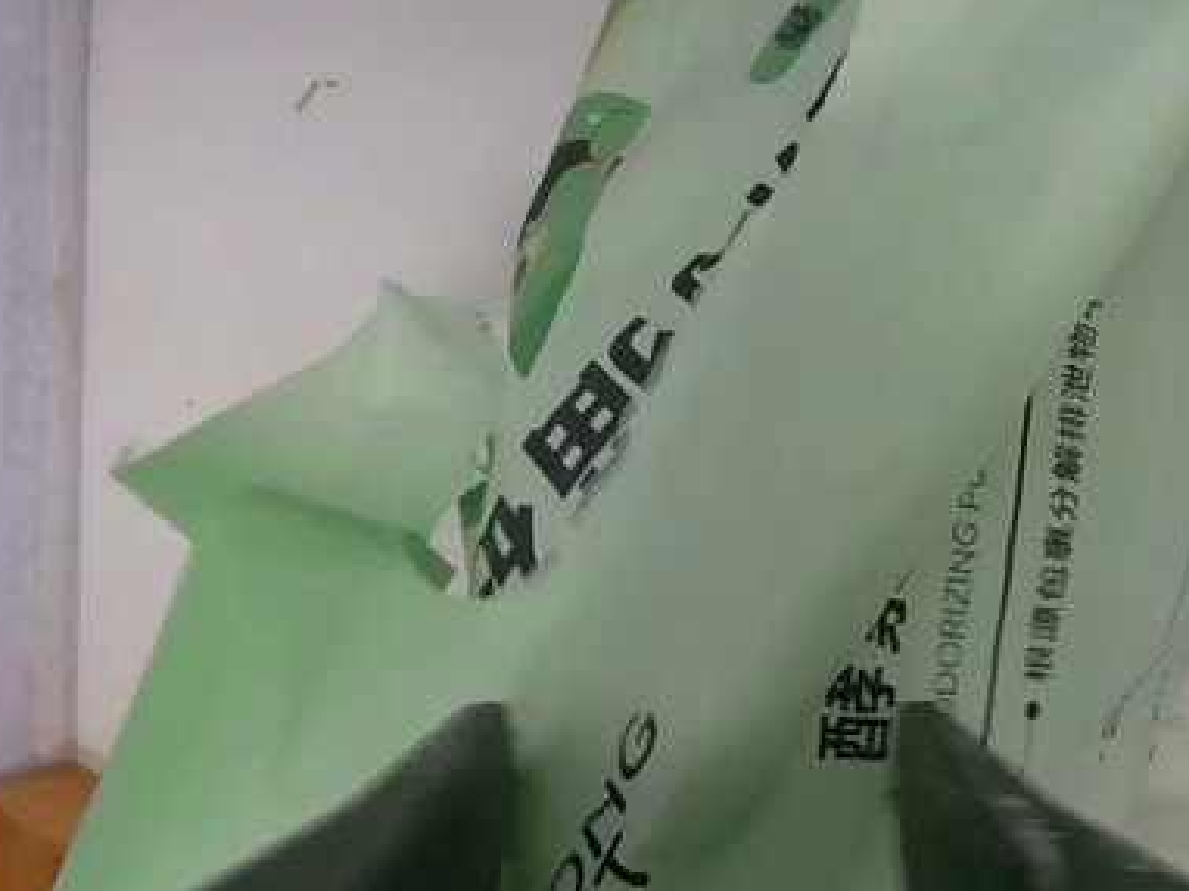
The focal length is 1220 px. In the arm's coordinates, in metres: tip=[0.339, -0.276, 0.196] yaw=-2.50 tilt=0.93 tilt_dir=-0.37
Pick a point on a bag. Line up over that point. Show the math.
Bag: at (960, 397)
Where the gripper would land: (699, 724)
Gap right in the picture ≈ 0.031 m
Gap up in the picture ≈ 0.039 m
Picture right, in the arm's axes = (cos(yaw), sin(yaw)) = (cos(-2.50), sin(-2.50)) = (-0.801, -0.598)
Picture up, in the arm's axes = (-sin(yaw), cos(yaw)) = (0.598, -0.801)
Move = gap right × picture right + gap up × picture up = 0.031 × (-0.801, -0.598) + 0.039 × (0.598, -0.801) = (-0.002, -0.050) m
Goal = tip + move = (0.339, -0.276) + (-0.002, -0.050) = (0.337, -0.326) m
Distance to move = √((-0.002)² + (-0.050)²) = 0.050 m
Already lined up (within 0.02 m)? 0.050 ≥ 0.02, so no
